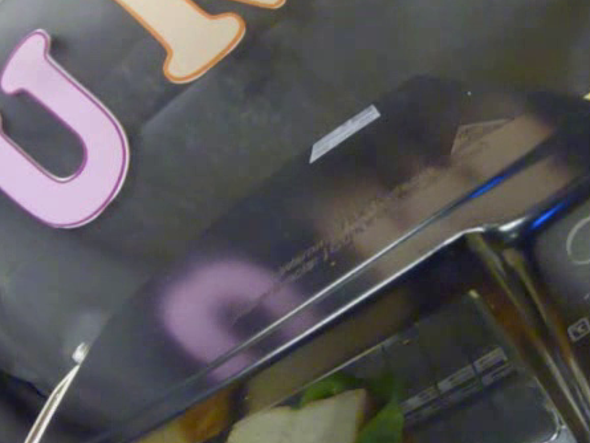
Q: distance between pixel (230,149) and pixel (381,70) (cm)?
About 22.4 centimeters
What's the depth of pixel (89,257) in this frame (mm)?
About 651 millimeters
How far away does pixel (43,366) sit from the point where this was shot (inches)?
About 27.0 inches
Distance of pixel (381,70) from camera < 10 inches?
Nope
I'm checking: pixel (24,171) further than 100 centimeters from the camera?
Nope
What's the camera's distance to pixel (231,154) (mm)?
About 575 millimeters
